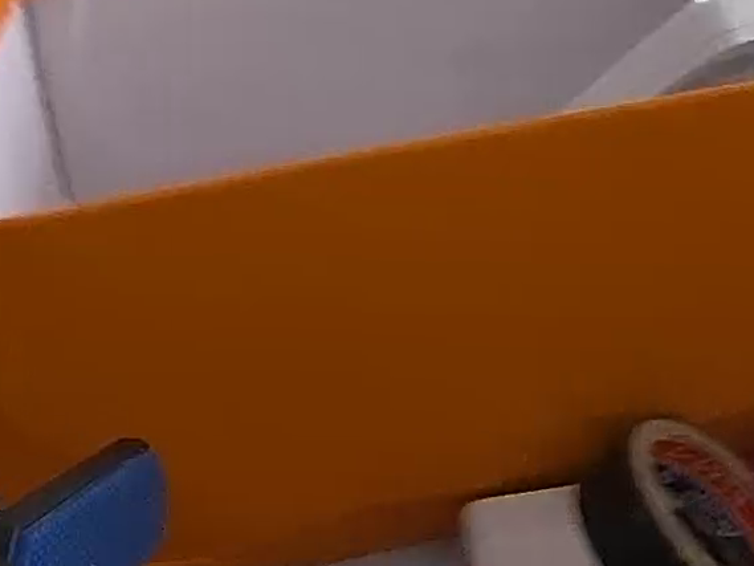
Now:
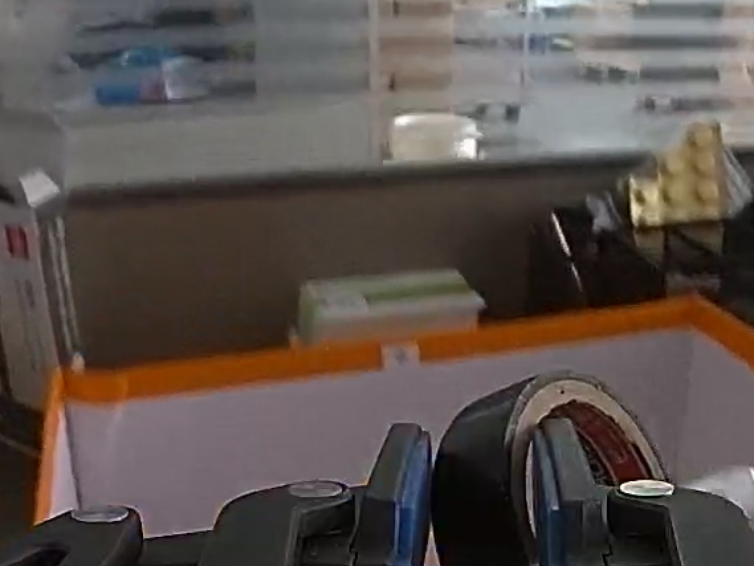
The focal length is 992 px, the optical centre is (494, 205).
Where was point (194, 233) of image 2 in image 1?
out of view
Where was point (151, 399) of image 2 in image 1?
out of view
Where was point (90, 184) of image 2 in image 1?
out of view
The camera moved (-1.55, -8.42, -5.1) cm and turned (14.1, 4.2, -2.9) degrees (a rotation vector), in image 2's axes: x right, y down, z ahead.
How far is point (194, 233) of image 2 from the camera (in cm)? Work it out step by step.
Match in image 1: out of view, so can't triangulate
Depth by eye ≈ 52.4 cm
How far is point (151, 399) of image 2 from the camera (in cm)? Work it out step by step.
Match in image 1: out of view, so can't triangulate
Depth by eye ≈ 37.1 cm
